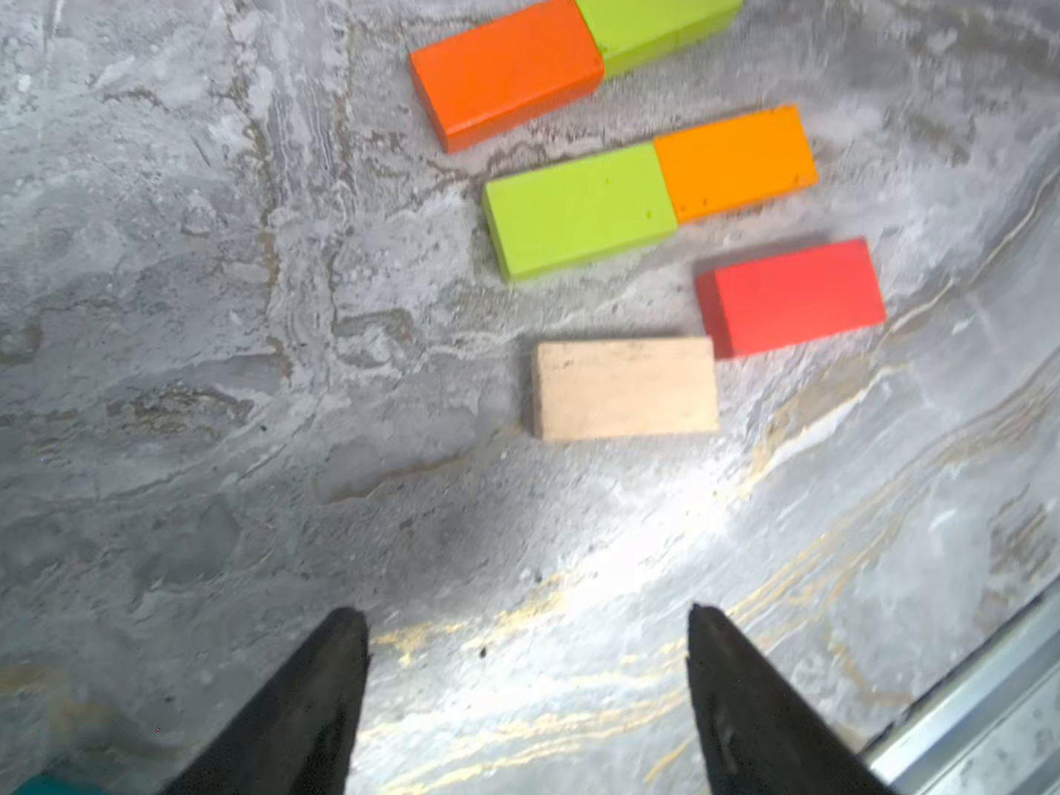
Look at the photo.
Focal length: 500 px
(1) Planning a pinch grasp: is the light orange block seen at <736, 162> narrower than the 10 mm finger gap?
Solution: nope
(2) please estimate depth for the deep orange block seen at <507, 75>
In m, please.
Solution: 0.166 m
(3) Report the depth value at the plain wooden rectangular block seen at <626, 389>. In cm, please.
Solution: 16.1 cm
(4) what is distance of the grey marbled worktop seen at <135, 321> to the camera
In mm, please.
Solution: 153 mm
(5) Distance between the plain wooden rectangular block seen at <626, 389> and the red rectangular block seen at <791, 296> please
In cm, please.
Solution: 6.6 cm
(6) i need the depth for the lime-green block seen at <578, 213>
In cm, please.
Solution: 16.3 cm
